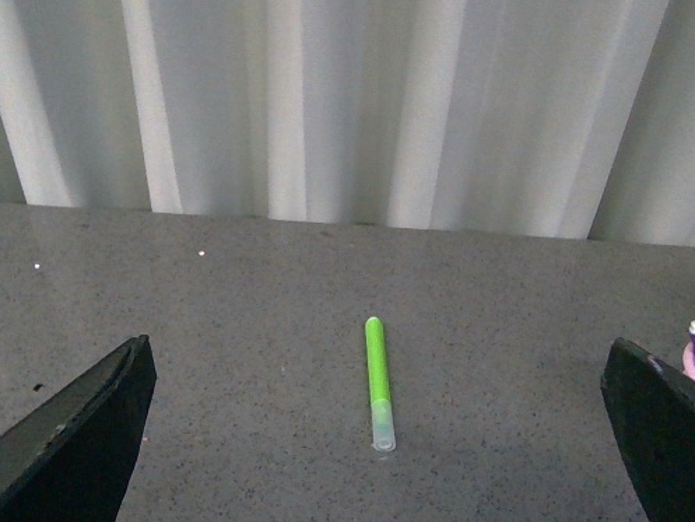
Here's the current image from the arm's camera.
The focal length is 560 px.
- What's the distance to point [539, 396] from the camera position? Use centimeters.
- 46 cm
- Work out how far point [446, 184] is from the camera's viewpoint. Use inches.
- 25 in
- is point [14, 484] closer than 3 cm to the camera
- no
